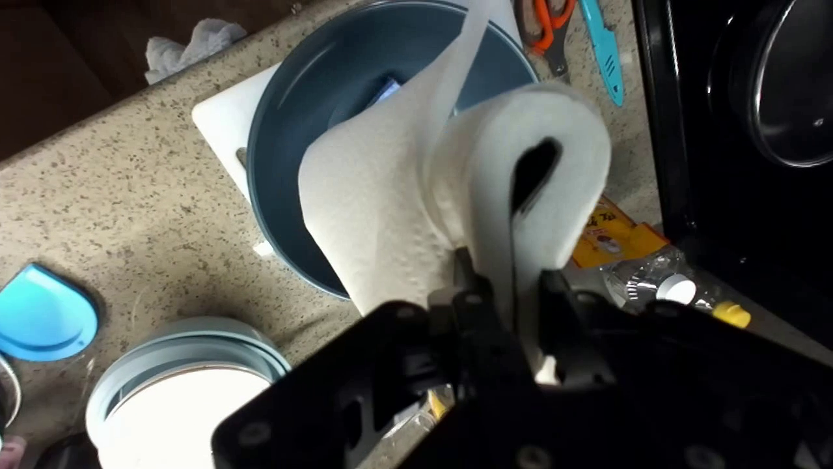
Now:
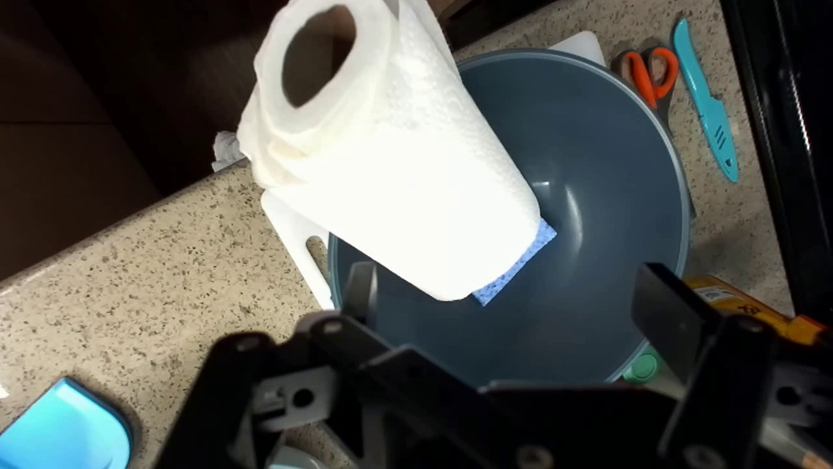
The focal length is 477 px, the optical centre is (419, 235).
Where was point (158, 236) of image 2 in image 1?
[100, 145]
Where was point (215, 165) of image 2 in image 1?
[148, 76]
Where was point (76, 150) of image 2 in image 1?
[3, 37]
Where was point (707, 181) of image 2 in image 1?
[596, 104]
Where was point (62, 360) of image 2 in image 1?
[27, 249]
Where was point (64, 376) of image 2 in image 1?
[31, 262]
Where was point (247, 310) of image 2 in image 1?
[188, 209]
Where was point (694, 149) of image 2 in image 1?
[586, 75]
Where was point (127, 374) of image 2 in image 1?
[87, 261]
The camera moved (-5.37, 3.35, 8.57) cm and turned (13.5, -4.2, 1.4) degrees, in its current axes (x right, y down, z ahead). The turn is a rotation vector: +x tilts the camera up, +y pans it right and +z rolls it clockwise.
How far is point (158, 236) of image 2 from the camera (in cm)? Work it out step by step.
Match in image 1: (100, 145)
Lens distortion: small
Without the rotation = (100, 145) rotated by (-13.5, 4.2, -1.4) degrees = (152, 267)
Parallax in y = 267 − 236 = 31 px
Pixels from centre = 267 − 235 = 32 px
Depth = (focal length × move down − pixels from centre × move ahead) / parallax = (477 × 3.35 − 32 × 8.57) / 31 = (1597.95 − 274.24) / 31 = 1323.71 / 31 = 42.7 cm
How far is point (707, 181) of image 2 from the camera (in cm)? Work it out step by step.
Match in image 1: (596, 104)
Lens distortion: small
Without the rotation = (596, 104) rotated by (-13.5, 4.2, -1.4) degrees = (628, 213)
Parallax in x = 628 − 707 = -79 px
Pixels from centre = 628 − 419 = 209 px
Depth = (focal length × move right − pixels from centre × move ahead) / parallax = (477 × (-5.37) − 209 × 8.57) / (-79) = (-2561.49 − 1791.13) / (-79) = -4352.62 / (-79) = 55.1 cm
